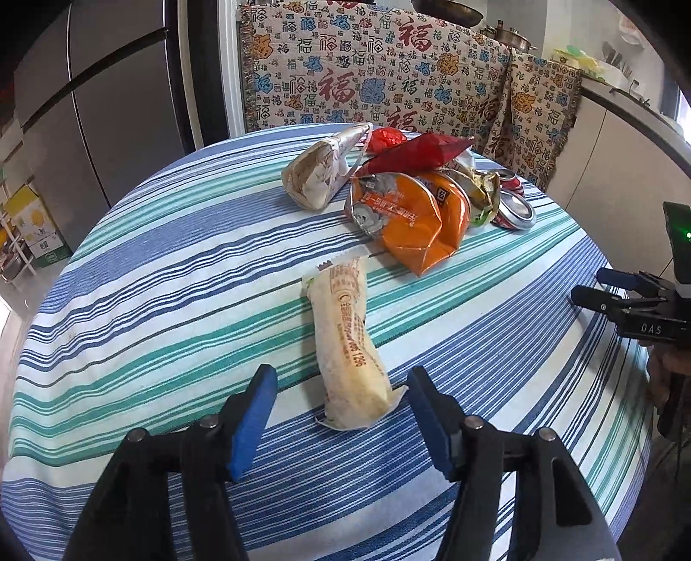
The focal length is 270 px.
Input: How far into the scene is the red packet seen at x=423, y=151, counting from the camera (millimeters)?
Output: Approximately 162 millimeters.
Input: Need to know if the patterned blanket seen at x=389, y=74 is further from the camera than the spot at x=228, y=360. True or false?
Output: True.
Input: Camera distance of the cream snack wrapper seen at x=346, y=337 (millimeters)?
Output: Approximately 111 millimeters.
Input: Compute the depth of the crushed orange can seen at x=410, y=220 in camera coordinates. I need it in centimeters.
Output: Approximately 15.7 centimeters.
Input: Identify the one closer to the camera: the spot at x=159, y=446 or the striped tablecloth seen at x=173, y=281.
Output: The spot at x=159, y=446.
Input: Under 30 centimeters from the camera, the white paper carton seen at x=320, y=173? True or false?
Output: True.
